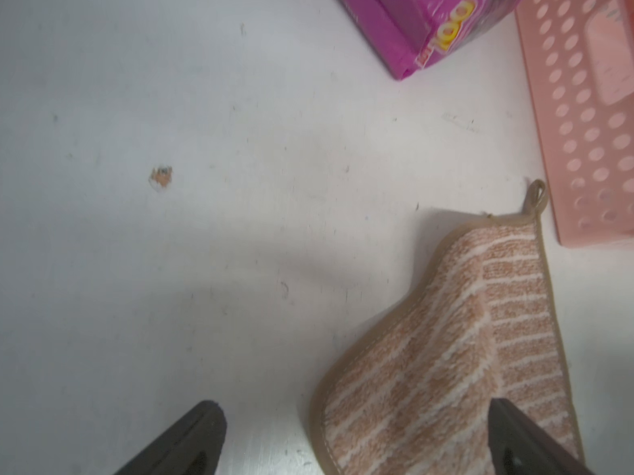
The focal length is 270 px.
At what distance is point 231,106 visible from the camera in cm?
15.8

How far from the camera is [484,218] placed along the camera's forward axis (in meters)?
0.195

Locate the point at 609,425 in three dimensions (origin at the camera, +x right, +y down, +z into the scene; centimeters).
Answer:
(22.7, 13.7, 19.9)

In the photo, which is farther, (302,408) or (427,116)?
(427,116)

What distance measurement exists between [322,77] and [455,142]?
11.1 cm

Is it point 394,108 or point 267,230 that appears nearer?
point 267,230

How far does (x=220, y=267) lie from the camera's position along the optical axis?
138 mm

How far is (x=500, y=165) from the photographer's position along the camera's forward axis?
21.9 cm

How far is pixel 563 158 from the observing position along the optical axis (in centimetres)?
22.1

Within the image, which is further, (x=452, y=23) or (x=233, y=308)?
(x=452, y=23)

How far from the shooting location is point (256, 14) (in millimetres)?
177

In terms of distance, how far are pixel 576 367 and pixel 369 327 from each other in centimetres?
18.0

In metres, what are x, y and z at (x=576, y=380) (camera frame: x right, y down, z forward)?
(0.197, 0.102, 0.196)

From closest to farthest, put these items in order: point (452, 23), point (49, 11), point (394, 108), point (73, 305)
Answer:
point (73, 305)
point (49, 11)
point (452, 23)
point (394, 108)

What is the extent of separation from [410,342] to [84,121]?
7.94 inches

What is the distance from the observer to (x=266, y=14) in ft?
0.588

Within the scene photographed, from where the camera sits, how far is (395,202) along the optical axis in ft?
0.588

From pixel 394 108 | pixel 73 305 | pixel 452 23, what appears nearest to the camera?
pixel 73 305

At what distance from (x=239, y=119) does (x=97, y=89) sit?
6.7cm

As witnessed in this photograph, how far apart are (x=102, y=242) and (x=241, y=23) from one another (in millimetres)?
143

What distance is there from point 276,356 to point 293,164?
0.330 ft

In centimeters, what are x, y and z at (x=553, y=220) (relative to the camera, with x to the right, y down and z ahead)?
(20.4, -1.4, 22.8)

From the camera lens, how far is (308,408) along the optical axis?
0.447 ft
